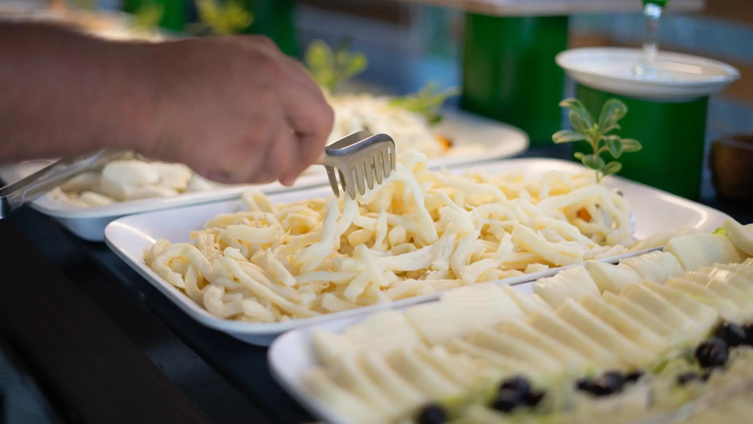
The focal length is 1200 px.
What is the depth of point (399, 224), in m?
0.82
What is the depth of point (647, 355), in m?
0.65
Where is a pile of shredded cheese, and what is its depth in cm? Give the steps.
Pixel: (392, 240)
Endpoints: (159, 274), (626, 210)
Apparent span = sqrt((626 - 159)^2 + (274 - 210)^2) = 471 px
Actual span ≈ 32.1 cm
Distance = focal length * actual span / apparent span = 1200 * 32.1 / 471 = 81.8 cm
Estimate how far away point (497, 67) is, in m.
1.22
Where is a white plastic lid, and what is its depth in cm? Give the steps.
Pixel: (656, 88)
Endpoints: (557, 64), (738, 77)
Apparent span = sqrt((738 - 557)^2 + (77 - 64)^2) = 181 px
Actual span ≈ 15.2 cm
Distance = focal length * actual span / apparent span = 1200 * 15.2 / 181 = 100.8 cm
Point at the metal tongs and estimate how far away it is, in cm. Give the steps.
Pixel: (359, 161)
Endpoints: (327, 175), (394, 146)
Apparent span = sqrt((394 - 327)^2 + (175 - 146)^2) = 73 px
Actual span ≈ 4.8 cm
Distance = focal length * actual span / apparent span = 1200 * 4.8 / 73 = 78.9 cm
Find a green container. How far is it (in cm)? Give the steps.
Pixel: (658, 140)
Endpoints: (577, 89), (702, 169)
Apparent span = sqrt((702 - 577)^2 + (169 - 89)^2) = 148 px
Actual span ≈ 12.4 cm
Distance = focal length * actual span / apparent span = 1200 * 12.4 / 148 = 100.5 cm
